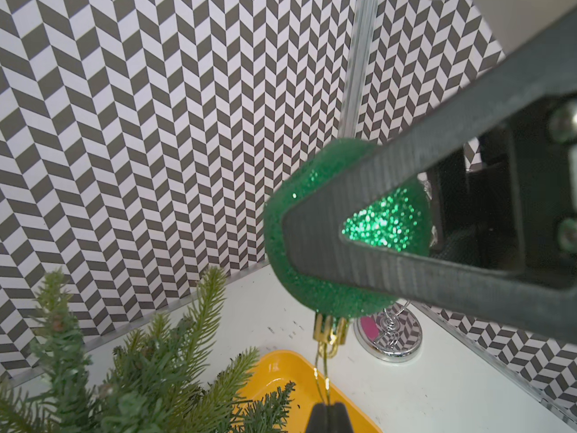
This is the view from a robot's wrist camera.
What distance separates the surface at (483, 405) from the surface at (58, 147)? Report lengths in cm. 76.0 cm.
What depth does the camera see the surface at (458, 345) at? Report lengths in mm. 587 mm.
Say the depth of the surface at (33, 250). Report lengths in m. 0.445 m.
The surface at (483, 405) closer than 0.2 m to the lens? No.
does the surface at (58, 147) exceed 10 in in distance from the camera Yes.
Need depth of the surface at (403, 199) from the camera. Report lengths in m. 0.083 m.
